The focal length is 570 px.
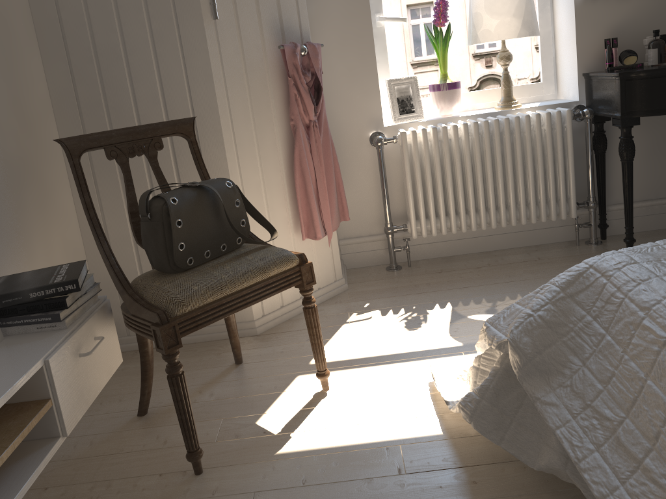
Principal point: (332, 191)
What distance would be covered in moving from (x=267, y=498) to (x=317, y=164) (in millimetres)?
1345

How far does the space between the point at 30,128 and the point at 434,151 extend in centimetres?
166

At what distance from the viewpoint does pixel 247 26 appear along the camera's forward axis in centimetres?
220

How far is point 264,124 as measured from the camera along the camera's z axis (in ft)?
7.49

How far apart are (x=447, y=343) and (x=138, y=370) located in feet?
3.71

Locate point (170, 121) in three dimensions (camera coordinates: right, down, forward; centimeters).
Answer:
(-55, -24, 194)

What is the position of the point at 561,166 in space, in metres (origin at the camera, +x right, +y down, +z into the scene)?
(1.06, -0.12, 2.67)

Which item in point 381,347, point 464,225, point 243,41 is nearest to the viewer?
point 381,347

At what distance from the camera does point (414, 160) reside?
2.66m

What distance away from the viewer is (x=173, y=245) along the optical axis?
1553 millimetres

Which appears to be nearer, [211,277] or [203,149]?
[211,277]

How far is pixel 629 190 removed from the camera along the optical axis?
8.30 feet

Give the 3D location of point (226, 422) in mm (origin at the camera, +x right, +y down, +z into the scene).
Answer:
(-317, 689, 1710)

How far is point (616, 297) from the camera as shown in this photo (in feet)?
3.75

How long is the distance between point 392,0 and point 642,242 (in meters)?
1.70

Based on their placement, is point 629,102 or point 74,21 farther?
point 629,102

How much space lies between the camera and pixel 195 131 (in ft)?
7.06

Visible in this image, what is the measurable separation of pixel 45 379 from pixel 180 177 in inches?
40.4

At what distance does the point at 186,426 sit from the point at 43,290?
0.50 m

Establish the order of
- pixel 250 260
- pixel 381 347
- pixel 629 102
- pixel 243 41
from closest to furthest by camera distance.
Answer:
pixel 250 260 → pixel 381 347 → pixel 243 41 → pixel 629 102

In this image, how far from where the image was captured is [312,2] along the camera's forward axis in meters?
2.68

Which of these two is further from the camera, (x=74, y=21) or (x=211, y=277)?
(x=74, y=21)

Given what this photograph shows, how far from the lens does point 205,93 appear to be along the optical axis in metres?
2.12
